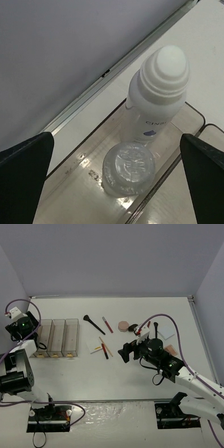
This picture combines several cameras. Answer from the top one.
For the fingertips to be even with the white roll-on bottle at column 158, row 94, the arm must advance 0.02m.
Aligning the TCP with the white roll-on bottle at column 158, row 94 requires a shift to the right.
